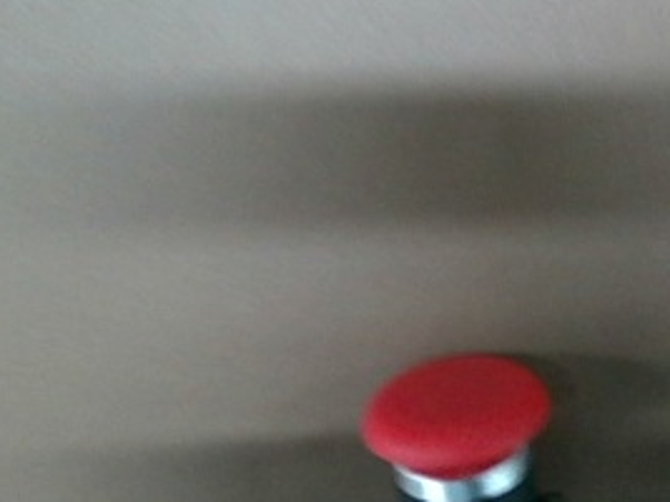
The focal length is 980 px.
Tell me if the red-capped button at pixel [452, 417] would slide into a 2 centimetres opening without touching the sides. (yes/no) no
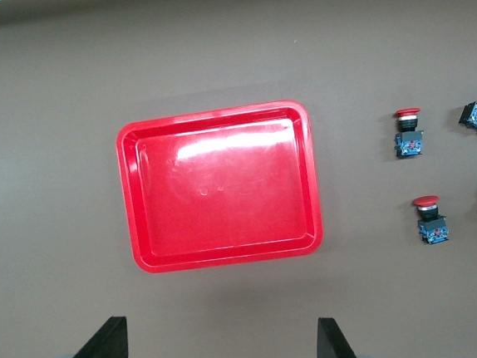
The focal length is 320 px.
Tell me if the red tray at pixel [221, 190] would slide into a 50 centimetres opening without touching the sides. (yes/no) yes
